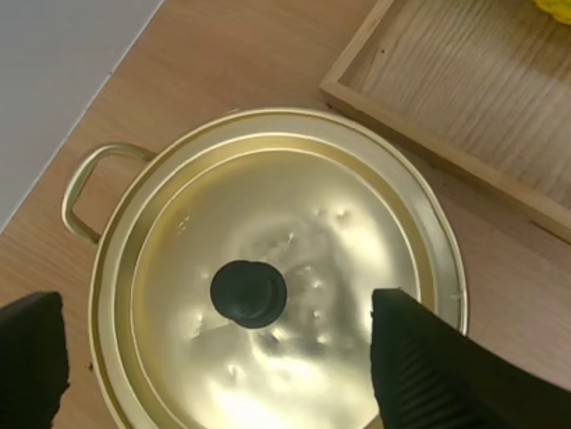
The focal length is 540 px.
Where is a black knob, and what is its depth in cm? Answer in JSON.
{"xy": [247, 291], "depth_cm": 20.7}
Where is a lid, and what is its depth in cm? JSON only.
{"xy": [244, 187], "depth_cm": 25.1}
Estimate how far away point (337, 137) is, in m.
0.239
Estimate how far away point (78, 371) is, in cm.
32.7
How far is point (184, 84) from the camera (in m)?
0.358
